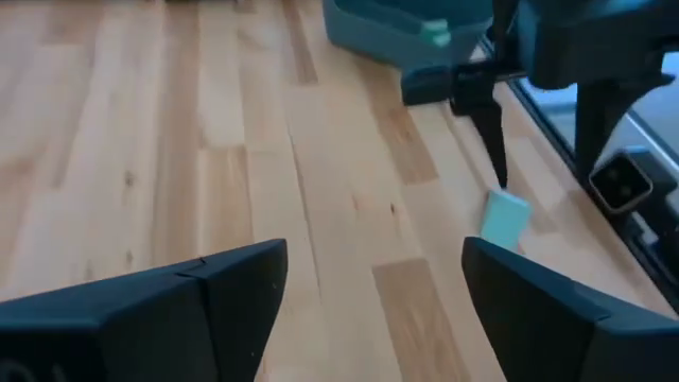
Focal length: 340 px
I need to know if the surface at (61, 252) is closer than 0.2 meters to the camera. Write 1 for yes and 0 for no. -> 0
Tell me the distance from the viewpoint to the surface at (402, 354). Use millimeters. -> about 238 millimeters
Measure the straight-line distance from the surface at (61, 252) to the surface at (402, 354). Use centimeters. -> about 26.7 centimeters
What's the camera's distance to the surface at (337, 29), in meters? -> about 0.419 meters
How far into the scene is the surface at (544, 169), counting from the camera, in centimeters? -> about 34.7 centimeters
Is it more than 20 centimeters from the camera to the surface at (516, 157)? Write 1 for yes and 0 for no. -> 1
